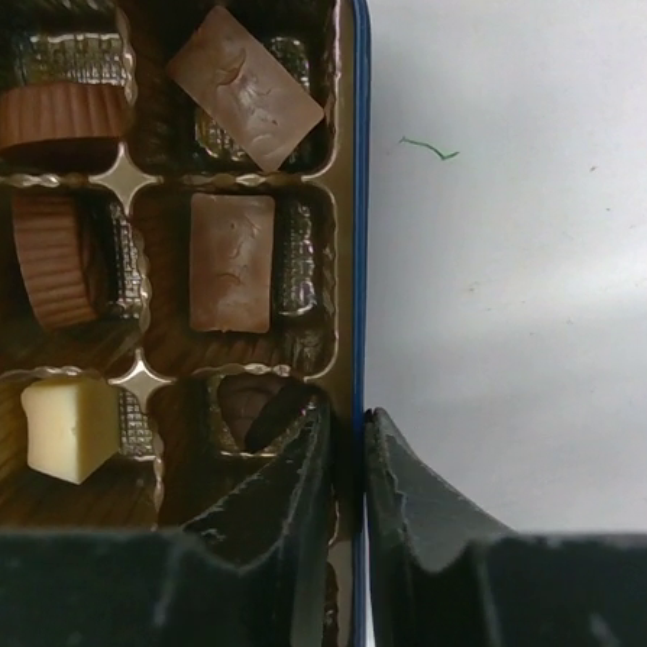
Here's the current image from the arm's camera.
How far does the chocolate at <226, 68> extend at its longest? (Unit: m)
0.034

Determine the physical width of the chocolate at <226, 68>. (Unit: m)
0.020

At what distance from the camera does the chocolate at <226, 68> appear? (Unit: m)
0.148

